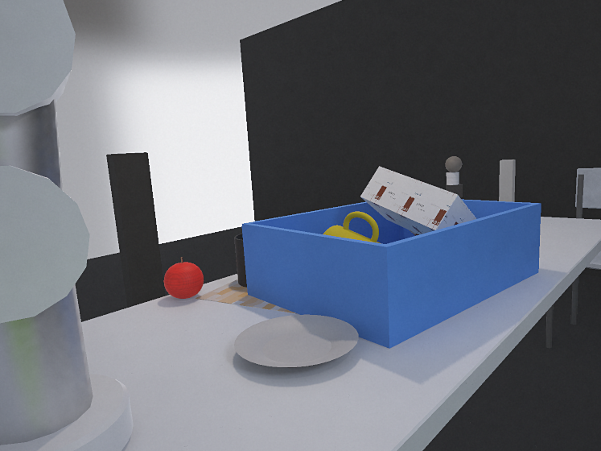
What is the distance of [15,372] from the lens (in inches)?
12.38

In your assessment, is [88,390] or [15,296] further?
[88,390]

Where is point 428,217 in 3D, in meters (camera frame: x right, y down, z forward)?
(0.191, -0.012, 0.656)

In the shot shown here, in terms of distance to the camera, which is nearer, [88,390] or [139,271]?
[88,390]

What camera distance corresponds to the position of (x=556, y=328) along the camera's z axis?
2.358 meters

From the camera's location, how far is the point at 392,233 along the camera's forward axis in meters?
0.948

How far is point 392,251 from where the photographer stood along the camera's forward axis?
0.494 m

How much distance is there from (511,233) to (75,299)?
0.599m

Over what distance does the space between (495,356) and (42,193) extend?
472mm

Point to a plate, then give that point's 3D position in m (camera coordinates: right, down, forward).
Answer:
[296, 341], at (-0.004, 0.141, 0.537)

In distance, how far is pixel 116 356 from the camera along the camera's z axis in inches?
21.15

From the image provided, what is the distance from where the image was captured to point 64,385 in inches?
13.28

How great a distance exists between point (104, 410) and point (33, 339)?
8.5 centimetres

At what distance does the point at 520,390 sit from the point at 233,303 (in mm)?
1604

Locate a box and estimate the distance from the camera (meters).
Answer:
[414, 202], 0.681 meters

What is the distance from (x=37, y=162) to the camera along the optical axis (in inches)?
12.38

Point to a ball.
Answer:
(453,163)

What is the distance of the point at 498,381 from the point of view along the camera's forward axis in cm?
188.4

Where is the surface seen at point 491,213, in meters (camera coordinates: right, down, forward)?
(0.345, -0.022, 0.794)

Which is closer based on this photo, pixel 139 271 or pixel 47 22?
pixel 47 22
